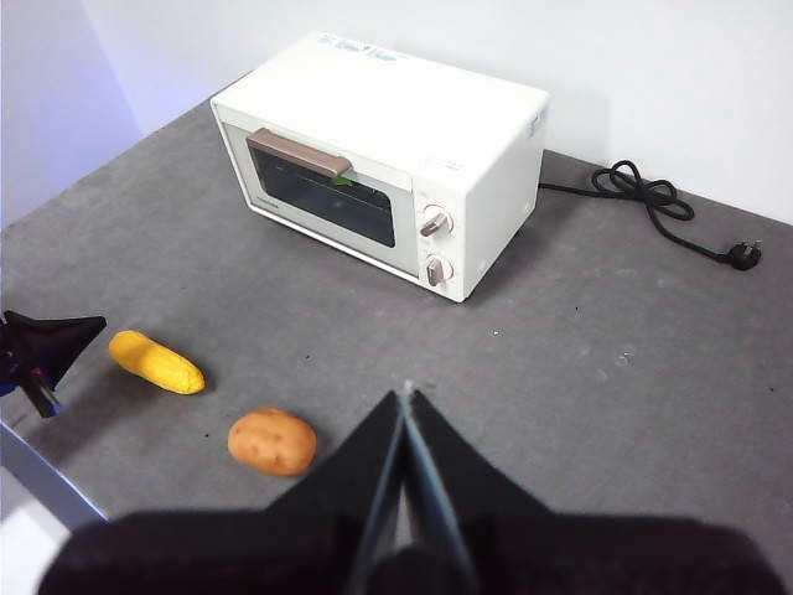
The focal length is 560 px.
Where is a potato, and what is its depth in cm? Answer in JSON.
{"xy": [274, 441], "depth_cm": 54.7}
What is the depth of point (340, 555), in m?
0.060
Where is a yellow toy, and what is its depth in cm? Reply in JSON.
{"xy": [155, 361], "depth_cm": 63.6}
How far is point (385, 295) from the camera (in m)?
0.729
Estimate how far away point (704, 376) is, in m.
0.631
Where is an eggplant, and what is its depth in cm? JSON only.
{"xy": [340, 180], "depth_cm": 64.9}
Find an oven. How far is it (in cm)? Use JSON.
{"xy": [397, 123], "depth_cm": 62.8}
